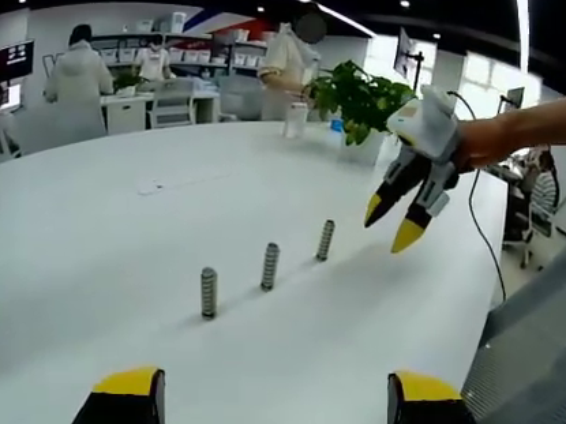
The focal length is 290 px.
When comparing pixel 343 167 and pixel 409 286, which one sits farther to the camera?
pixel 343 167

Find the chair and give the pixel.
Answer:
(562, 368)

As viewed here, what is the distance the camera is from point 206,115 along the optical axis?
318.0 cm

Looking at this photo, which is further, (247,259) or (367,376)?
(247,259)

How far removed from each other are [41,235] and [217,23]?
660.2cm

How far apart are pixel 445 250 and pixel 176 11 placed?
647.1 centimetres

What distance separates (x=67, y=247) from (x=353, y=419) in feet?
1.363

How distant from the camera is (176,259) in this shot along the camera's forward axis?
1.139 ft

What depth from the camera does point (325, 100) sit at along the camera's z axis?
0.900 metres

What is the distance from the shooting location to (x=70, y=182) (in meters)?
0.530

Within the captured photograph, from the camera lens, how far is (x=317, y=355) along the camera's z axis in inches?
9.70

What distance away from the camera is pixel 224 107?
252.8 cm

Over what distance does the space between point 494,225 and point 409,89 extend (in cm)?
47.5

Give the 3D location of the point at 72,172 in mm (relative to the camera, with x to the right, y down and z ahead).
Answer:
(-527, -115, 583)

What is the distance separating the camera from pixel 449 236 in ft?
1.747

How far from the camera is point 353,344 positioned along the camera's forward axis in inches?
10.37

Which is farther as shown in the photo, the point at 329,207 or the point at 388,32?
the point at 388,32

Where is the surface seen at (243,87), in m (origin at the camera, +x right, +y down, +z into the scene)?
(-0.418, -1.341, 2.873)
